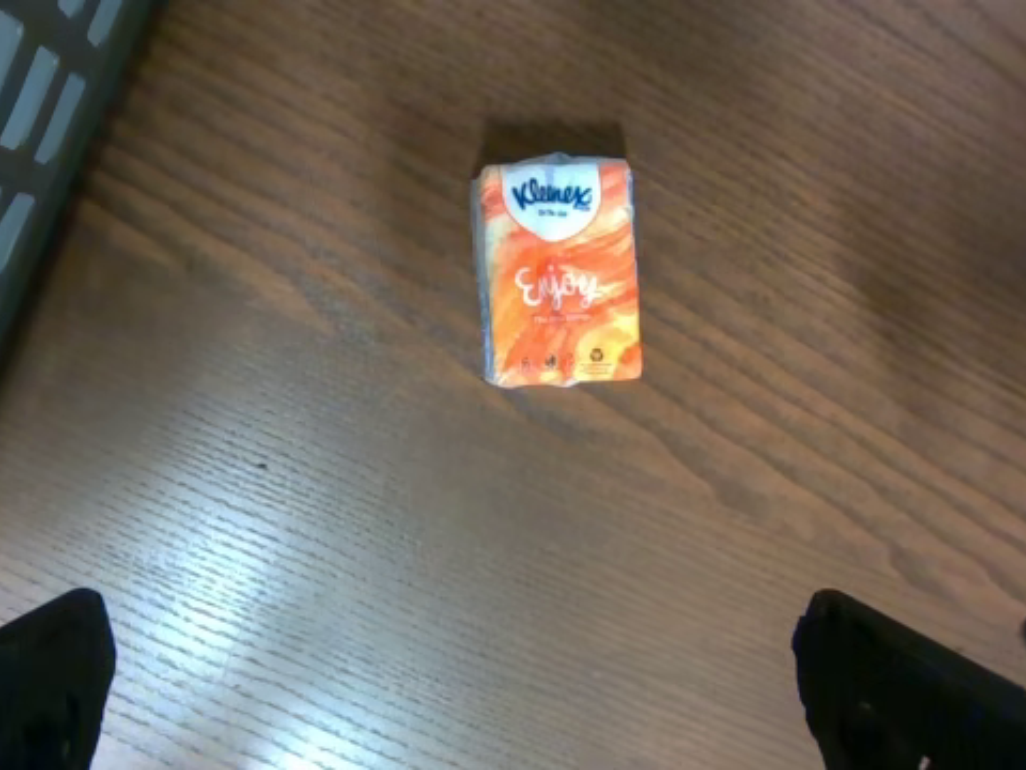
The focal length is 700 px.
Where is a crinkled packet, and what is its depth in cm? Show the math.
Location: (550, 202)
Opposite edges: (549, 157), (562, 383)
Size in the image = √((562 - 549)² + (383 - 157)²) = 226 px
Physical size ≈ 7.6 cm
Distance = focal length · physical size / size in the image = 700 · 7.6 / 226 = 23.5 cm
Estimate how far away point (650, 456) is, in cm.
27.1
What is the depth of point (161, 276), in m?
0.25
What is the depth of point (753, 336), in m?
0.27
